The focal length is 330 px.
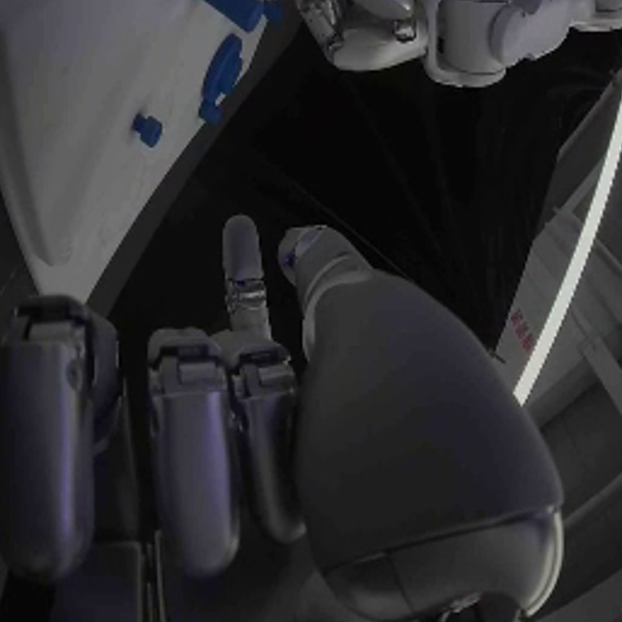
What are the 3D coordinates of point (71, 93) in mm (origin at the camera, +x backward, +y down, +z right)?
(-85, -59, -83)

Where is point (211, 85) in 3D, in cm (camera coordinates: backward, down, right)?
(-27.3, -17.0, -9.5)

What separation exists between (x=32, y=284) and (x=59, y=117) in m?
0.085

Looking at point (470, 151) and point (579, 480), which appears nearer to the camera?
point (470, 151)

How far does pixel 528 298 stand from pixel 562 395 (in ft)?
2.126

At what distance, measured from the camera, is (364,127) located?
29.85 inches

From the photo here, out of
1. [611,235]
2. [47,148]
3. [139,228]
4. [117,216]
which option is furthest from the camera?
[611,235]

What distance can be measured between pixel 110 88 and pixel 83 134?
19 mm

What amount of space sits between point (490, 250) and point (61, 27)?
1.140 meters

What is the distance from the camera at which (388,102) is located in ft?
2.472

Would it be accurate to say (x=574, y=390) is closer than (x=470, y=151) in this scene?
No

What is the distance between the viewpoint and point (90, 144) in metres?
0.118

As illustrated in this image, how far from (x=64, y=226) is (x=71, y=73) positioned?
64 mm

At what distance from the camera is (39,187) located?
0.301 feet

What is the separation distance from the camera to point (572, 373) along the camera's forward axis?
188.9 centimetres

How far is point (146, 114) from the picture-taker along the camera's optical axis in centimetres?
16.9

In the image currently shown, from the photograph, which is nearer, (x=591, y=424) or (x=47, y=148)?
(x=47, y=148)

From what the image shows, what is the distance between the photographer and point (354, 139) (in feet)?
2.499

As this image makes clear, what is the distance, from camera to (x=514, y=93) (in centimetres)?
82.1

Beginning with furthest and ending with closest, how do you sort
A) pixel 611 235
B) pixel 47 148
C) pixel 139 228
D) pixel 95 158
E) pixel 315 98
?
pixel 611 235 > pixel 315 98 > pixel 139 228 > pixel 95 158 > pixel 47 148

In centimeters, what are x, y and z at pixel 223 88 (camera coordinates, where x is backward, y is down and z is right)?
(-29.2, -17.8, -8.8)

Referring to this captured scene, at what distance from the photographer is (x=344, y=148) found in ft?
2.506

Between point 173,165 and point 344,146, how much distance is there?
524mm
